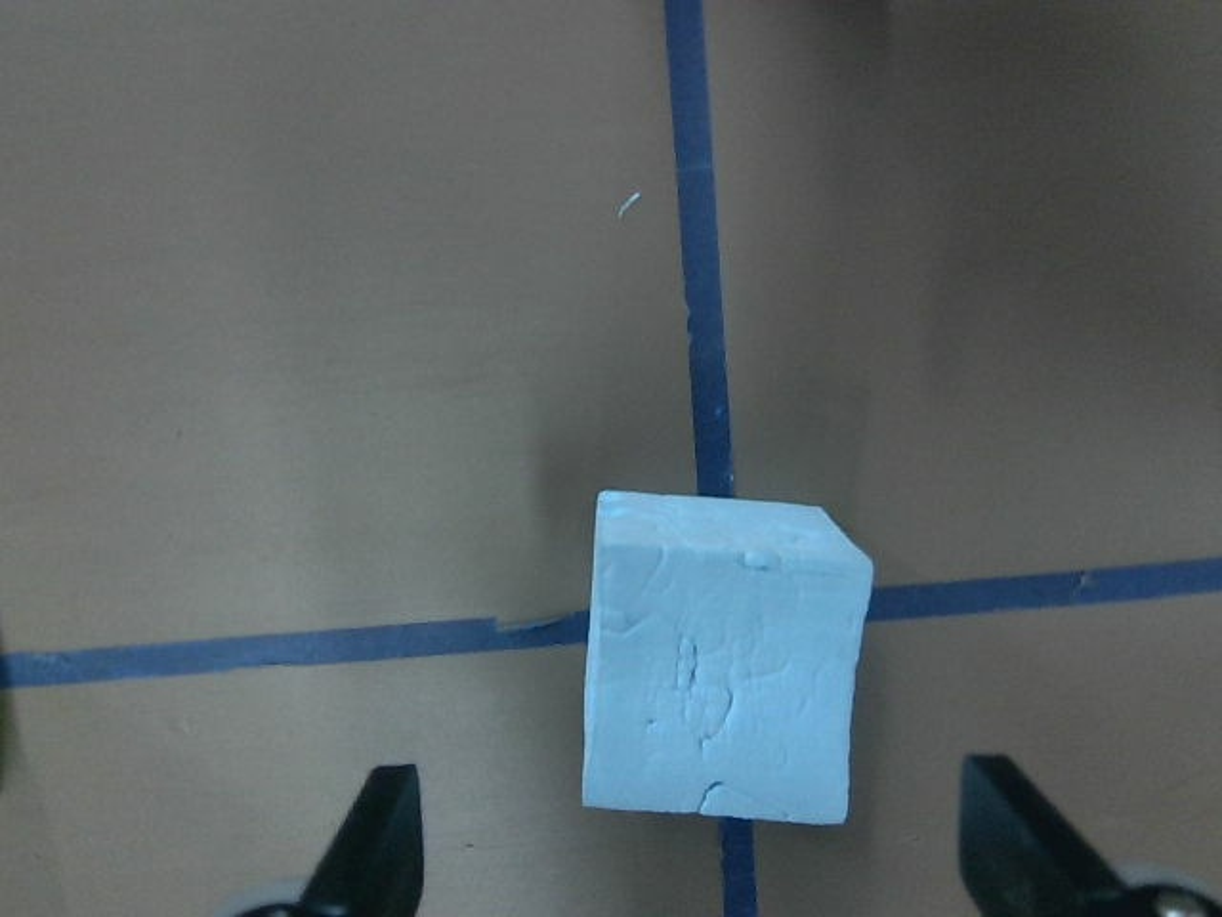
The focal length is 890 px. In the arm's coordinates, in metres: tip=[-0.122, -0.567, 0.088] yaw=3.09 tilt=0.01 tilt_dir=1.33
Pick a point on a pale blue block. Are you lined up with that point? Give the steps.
Pale blue block: at (728, 602)
Where the gripper would land: (675, 711)
Offset right in the image ~ 0.012 m
Offset up in the image ~ 0.024 m
Image right, in the arm's axes = (cos(yaw), sin(yaw)) = (cos(3.09), sin(3.09)) = (-0.999, 0.052)
Image up, in the arm's axes = (-sin(yaw), cos(yaw)) = (-0.052, -0.999)
Move = offset right * image right + offset up * image up = 0.012 * (-0.999, 0.052) + 0.024 * (-0.052, -0.999) = (-0.013, -0.023) m
Target = tip + move = (-0.122, -0.567) + (-0.013, -0.023) = (-0.135, -0.590) m
Length of the move = sqrt((-0.013)**2 + (-0.023)**2) = 0.026 m
Lined up (within 0.02 m)? 0.026 >= 0.02, so no
